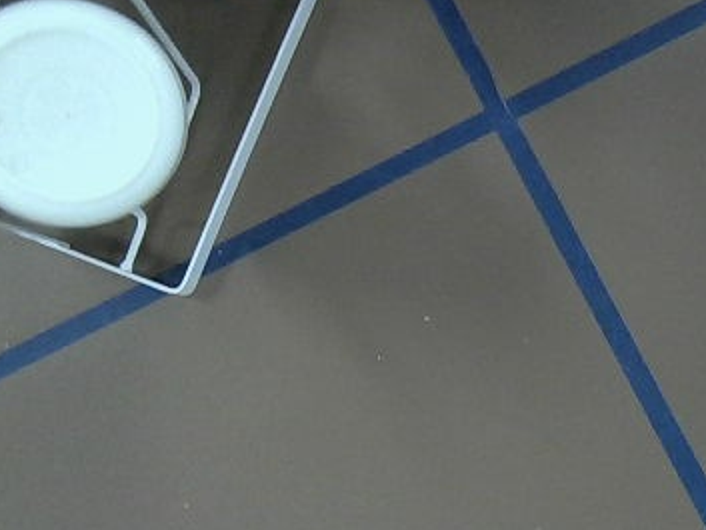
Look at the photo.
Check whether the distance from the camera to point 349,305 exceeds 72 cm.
no
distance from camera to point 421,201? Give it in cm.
39.4
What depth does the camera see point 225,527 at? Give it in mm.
387
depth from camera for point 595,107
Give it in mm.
390
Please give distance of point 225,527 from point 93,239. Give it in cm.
13.3
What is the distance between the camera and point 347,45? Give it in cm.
40.5
